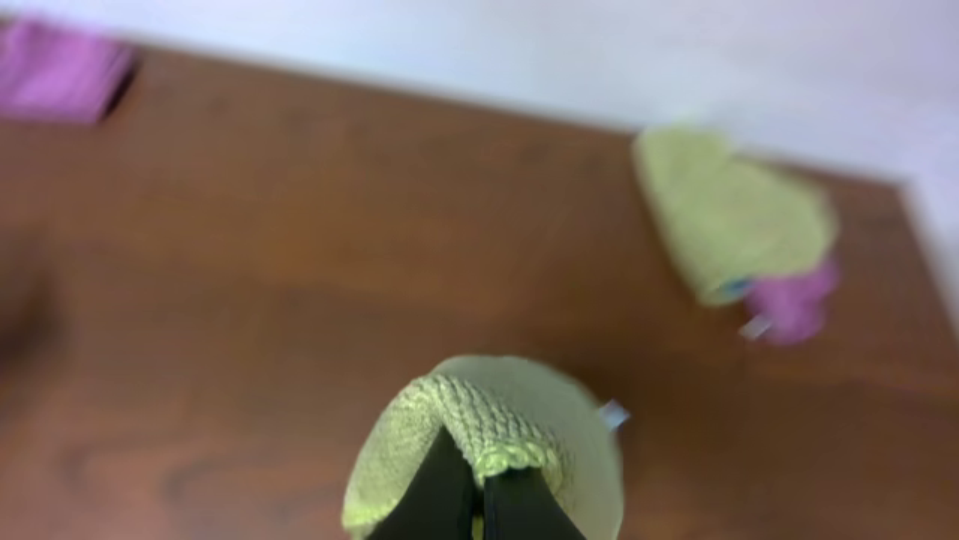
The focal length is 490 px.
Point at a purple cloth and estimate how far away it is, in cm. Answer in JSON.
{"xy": [784, 299], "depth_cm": 53.4}
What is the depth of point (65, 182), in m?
0.592
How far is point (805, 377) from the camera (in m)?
0.526
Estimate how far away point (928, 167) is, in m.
0.676
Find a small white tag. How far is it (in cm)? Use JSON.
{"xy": [618, 411], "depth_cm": 48.9}
